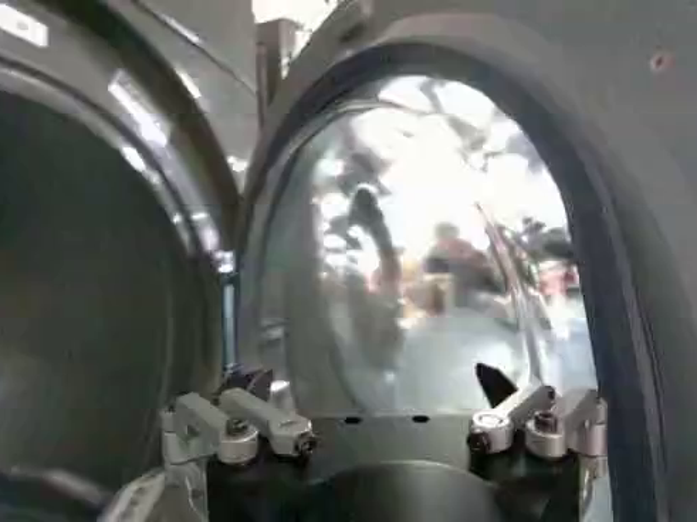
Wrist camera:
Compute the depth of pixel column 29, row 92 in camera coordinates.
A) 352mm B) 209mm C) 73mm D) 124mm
A

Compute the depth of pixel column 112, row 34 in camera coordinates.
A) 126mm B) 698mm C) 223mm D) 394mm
D

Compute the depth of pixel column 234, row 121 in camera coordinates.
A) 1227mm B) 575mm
B

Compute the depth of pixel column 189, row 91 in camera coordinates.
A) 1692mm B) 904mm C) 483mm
C

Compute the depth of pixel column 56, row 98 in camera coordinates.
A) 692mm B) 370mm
B

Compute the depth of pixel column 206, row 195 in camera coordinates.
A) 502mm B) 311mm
A

